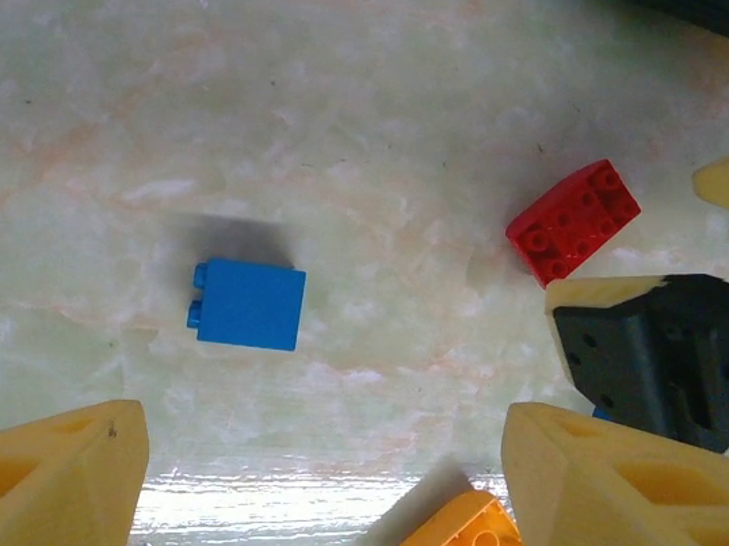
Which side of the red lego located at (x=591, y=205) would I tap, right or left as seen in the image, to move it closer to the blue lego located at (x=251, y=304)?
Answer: Right.
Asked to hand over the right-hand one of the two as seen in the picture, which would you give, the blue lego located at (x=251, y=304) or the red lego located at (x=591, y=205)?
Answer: The red lego.
